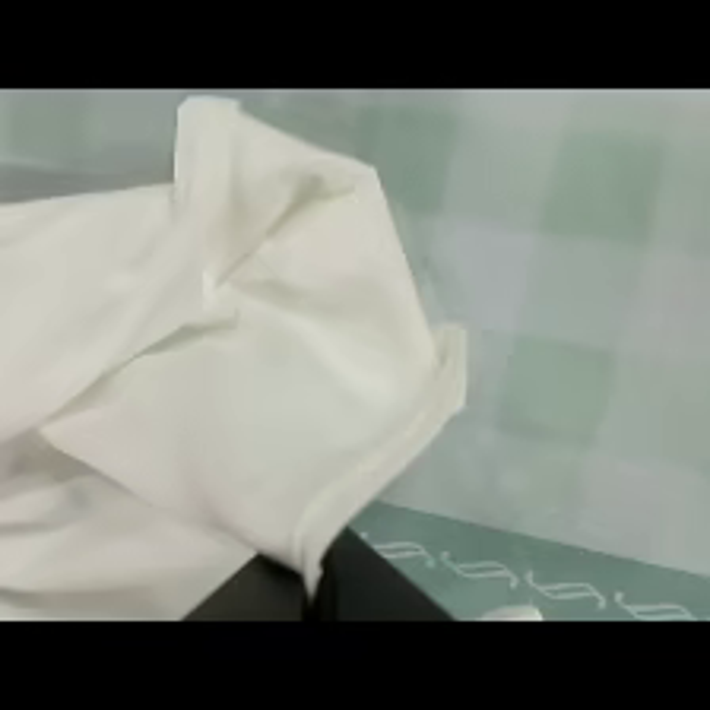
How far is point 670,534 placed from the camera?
0.281 meters

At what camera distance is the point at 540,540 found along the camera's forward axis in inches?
11.53

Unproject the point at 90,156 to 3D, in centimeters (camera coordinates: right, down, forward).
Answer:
(-9.5, -10.5, 31.9)

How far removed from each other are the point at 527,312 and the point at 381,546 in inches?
4.48

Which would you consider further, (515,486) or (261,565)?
(515,486)

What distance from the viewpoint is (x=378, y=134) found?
0.288 meters

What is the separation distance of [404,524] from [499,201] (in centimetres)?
13.6

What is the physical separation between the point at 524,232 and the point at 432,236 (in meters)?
0.035

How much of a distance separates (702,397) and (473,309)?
90 mm

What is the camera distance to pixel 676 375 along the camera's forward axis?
0.895ft

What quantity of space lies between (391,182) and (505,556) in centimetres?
15.8

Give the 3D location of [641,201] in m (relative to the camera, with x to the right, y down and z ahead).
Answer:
(0.123, -0.071, 0.268)

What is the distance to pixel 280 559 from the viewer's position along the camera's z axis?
0.162 meters

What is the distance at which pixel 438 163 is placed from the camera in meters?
0.284

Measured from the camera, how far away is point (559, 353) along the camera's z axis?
0.925 feet

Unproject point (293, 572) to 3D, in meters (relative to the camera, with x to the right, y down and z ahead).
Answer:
(-0.003, 0.038, 0.156)

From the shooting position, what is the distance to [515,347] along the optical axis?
0.937ft

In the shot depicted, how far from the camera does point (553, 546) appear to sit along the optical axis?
0.292m

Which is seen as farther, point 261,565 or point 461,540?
point 461,540

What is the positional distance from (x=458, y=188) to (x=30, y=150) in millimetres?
189

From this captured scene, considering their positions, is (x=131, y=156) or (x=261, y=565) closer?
(x=261, y=565)
